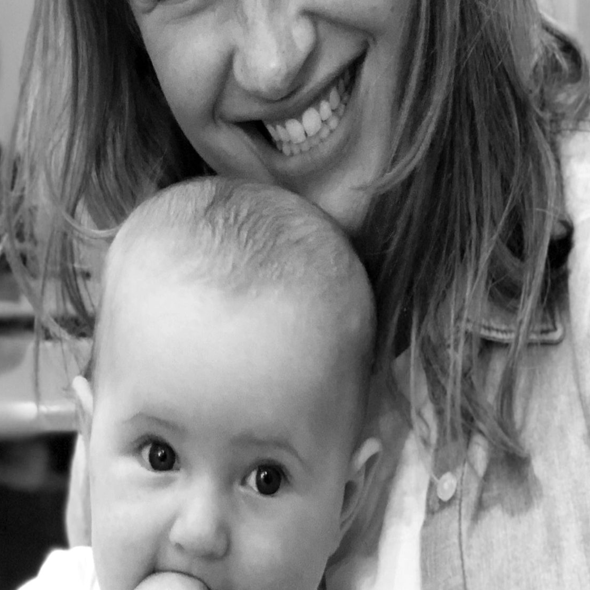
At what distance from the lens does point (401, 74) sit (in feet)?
3.86

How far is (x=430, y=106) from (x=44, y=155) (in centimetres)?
41

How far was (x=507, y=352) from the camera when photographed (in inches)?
45.7

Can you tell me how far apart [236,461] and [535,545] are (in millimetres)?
226

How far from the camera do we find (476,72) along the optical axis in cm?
119

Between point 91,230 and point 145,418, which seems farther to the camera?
point 91,230

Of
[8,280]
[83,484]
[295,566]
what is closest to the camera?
[295,566]

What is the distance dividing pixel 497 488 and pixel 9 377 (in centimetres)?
196

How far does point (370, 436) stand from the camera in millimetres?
1218

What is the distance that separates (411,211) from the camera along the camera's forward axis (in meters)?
1.19

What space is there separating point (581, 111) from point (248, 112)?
27 cm

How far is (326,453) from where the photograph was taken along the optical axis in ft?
3.63

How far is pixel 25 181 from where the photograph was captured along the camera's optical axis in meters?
1.46

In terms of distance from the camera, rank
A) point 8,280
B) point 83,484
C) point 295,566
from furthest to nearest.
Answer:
point 8,280, point 83,484, point 295,566

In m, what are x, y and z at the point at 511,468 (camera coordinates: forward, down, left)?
(1.15, 0.13, -0.16)

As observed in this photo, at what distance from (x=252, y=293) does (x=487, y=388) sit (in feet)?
0.64

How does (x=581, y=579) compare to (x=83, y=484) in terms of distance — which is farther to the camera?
(x=83, y=484)

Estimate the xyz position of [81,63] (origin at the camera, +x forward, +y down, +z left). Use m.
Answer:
(1.37, -0.20, 0.18)

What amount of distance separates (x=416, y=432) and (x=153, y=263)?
0.24 metres

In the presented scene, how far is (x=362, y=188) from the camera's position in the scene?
3.87ft

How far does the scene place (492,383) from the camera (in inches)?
45.8

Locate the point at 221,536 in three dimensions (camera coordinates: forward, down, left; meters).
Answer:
(1.06, 0.16, 0.05)

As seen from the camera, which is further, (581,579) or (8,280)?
(8,280)
